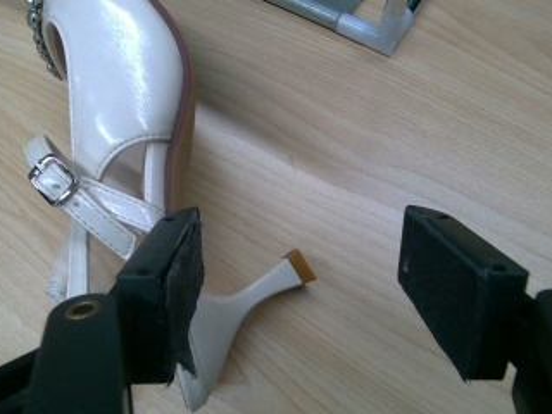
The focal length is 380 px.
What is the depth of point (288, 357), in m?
0.167
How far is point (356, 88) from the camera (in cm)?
21.1
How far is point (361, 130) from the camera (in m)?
0.202
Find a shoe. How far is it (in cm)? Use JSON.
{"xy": [109, 40], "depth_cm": 14.1}
